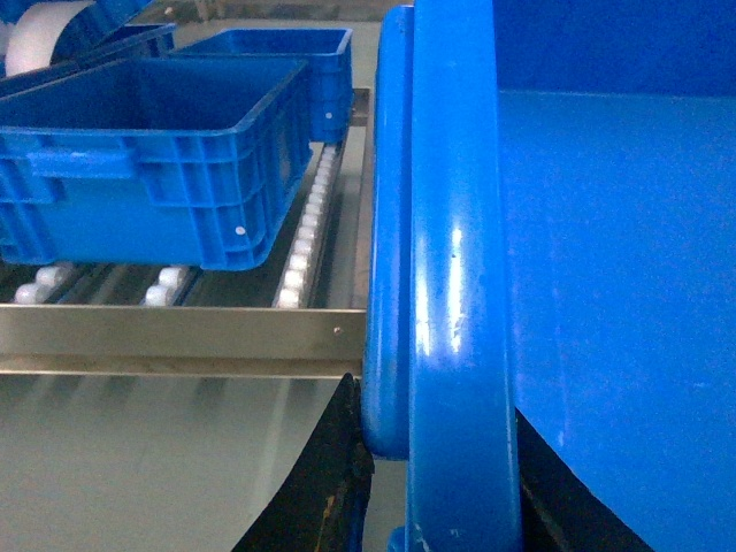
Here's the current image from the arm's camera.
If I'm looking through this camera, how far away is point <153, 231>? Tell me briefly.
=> Point <153, 231> appears at a camera distance of 508 millimeters.
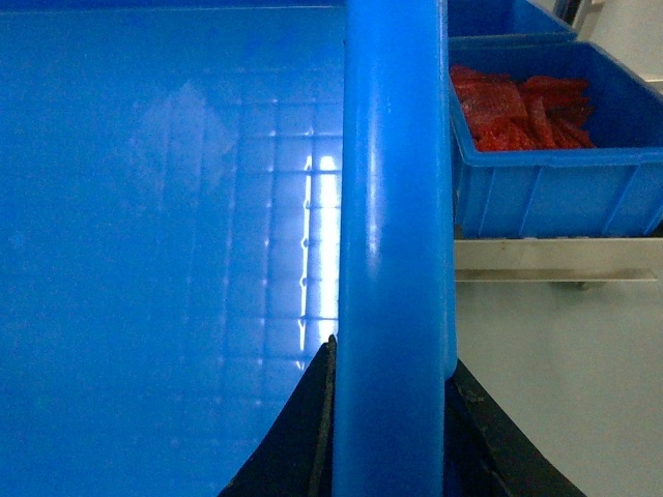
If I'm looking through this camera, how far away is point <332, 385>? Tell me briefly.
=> Point <332, 385> appears at a camera distance of 79 millimeters.
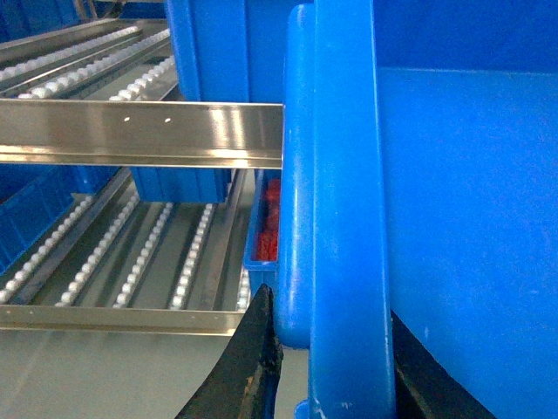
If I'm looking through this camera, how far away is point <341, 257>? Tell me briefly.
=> Point <341, 257> appears at a camera distance of 70 millimeters.
